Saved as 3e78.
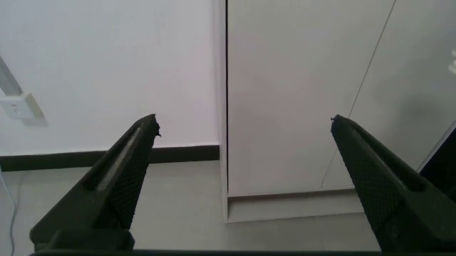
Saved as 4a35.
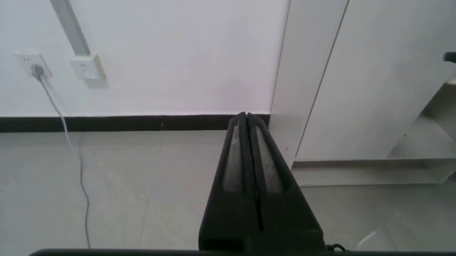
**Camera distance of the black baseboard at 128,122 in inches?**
29.1 in

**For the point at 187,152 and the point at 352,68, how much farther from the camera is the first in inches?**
13.1 in

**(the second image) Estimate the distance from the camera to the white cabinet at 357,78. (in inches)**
16.2 in

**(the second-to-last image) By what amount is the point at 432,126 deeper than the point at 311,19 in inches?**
5.6 in

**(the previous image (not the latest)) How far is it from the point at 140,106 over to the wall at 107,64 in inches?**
5.2 in

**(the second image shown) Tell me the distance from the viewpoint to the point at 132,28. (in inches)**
22.3 in

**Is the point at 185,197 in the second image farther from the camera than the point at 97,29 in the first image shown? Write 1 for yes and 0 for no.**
1

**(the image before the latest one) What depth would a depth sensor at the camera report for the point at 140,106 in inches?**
25.3 in

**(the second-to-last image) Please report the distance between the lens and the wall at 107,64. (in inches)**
22.5 in

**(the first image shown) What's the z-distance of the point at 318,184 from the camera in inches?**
21.6 in

